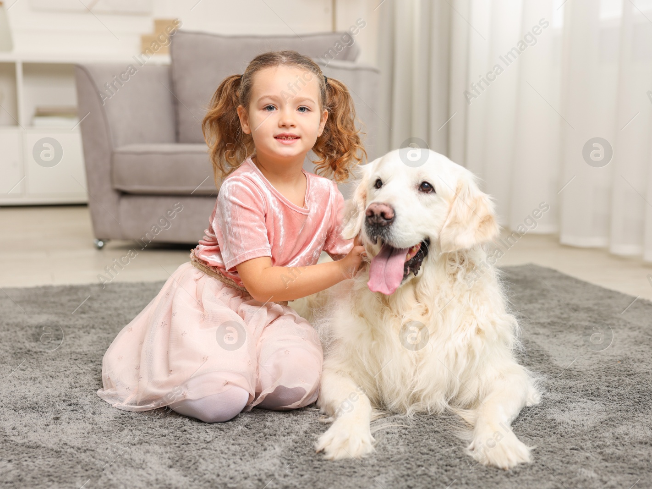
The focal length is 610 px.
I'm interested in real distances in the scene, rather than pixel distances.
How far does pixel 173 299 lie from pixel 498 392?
781 mm

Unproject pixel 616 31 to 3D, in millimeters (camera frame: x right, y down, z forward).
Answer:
(1475, -1079, 3085)

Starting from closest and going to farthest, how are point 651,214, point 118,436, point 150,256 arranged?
point 118,436 → point 651,214 → point 150,256

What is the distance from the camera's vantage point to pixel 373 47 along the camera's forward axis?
600 cm

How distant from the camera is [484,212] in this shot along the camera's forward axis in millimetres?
1281

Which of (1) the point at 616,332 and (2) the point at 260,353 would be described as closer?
(2) the point at 260,353

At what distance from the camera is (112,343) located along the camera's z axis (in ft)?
5.05

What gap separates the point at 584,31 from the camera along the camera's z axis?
3.20 metres

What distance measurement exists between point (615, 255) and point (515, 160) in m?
0.93

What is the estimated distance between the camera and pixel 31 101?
230 inches

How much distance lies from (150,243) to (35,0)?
3.37 m

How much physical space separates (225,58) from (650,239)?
256cm

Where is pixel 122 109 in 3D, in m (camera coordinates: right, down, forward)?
(-1.14, -0.75, 3.37)

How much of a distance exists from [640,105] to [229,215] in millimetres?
2321

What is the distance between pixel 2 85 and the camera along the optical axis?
18.7 ft

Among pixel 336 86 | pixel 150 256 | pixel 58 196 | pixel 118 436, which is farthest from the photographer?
pixel 58 196

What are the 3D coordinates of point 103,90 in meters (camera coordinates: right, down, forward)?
(-1.20, -0.83, 3.26)

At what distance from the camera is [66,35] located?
5680 millimetres

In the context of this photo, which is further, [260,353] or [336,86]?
[336,86]

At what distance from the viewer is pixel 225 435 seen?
122cm

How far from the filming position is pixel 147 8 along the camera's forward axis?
19.1ft

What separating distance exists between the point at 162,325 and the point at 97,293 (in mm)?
1113

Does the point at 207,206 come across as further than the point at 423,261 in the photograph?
Yes
